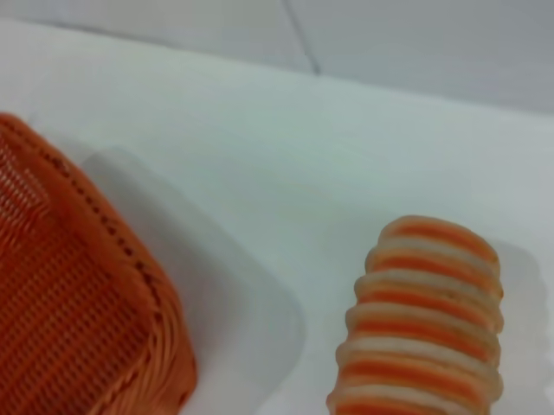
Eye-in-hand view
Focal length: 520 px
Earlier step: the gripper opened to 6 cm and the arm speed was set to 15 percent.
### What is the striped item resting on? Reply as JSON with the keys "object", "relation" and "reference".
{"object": "striped item", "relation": "on", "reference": "white surface"}

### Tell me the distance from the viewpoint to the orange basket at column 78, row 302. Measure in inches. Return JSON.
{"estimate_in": 16}

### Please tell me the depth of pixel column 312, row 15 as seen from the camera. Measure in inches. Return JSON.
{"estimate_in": 15}

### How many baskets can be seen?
One basket.

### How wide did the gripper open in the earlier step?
The gripper opened to 6 cm.

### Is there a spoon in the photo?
No, there isn't.

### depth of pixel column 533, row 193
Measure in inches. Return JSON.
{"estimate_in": 13}

